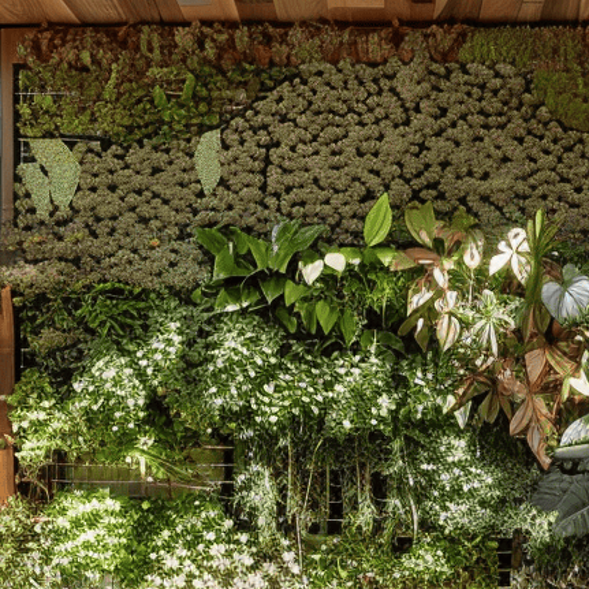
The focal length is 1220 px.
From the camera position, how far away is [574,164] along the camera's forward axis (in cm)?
694

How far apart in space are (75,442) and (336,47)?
265 centimetres

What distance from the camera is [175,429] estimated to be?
22.1 feet

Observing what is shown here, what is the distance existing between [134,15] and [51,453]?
2.46m

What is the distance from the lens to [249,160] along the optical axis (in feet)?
23.3

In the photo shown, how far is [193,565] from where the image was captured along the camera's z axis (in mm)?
6524

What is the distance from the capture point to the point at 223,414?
21.6 feet

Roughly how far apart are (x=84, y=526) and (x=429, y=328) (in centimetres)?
214

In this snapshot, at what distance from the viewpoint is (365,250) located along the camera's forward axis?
678 cm

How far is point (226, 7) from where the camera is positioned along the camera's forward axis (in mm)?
6995

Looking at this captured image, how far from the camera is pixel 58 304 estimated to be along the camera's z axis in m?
6.97

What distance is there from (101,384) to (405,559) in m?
1.88

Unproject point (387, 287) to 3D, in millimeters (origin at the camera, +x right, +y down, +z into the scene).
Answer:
(504, -34, 6669)

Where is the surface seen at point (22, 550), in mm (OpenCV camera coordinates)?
(-1474, 1390, 6685)

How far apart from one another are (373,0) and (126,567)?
10.9 feet

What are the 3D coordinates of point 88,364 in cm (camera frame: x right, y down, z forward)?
(-112, 39, 684)

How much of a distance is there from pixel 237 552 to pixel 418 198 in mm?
2228

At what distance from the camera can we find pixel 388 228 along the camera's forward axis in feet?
22.1
